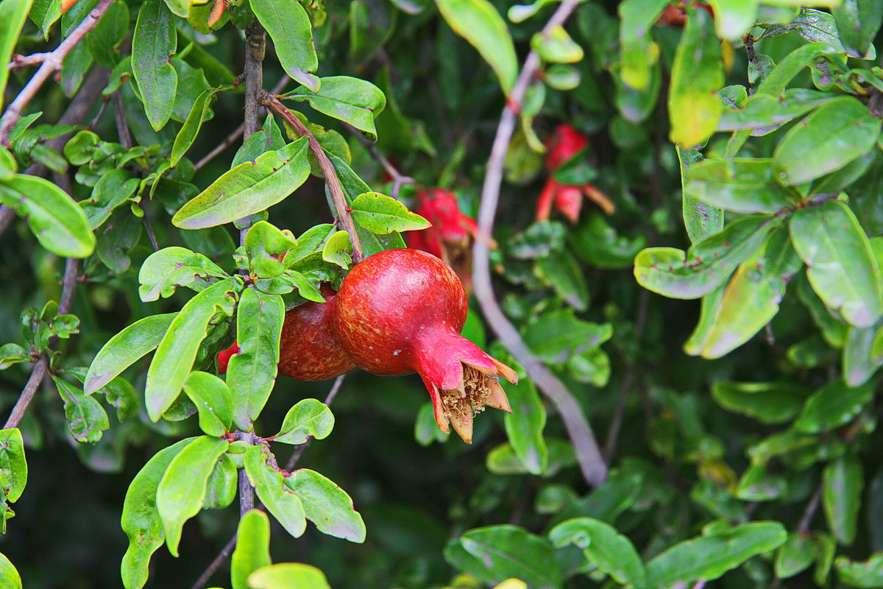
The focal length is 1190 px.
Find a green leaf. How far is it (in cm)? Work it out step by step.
Position in the image: (702, 259)
Opposite edges: (642, 286), (780, 221)
Span in the image = √((780 - 642)² + (286 - 221)²) = 153 px
True span ≈ 5.2 cm
Distance from the camera = focal length × true span / span in the image = 1190 × 5.2 / 153 = 40.4 cm
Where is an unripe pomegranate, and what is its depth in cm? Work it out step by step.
Position in the image: (419, 333)
Opposite edges: (357, 265), (508, 411)
Span in the image = √((508 - 357)² + (411 - 265)²) = 210 px
True span ≈ 7.2 cm
Distance from the camera = focal length × true span / span in the image = 1190 × 7.2 / 210 = 40.8 cm
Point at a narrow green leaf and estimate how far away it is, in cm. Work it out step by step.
Position in the image: (182, 346)
Opposite edges: (147, 413), (221, 281)
Span in the image = √((221 - 147)² + (413 - 281)²) = 151 px
True span ≈ 5.0 cm
Distance from the camera = focal length × true span / span in the image = 1190 × 5.0 / 151 = 39.4 cm
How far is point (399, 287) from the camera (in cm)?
39.9
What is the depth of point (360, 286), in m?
0.399
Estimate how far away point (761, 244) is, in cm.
40.2
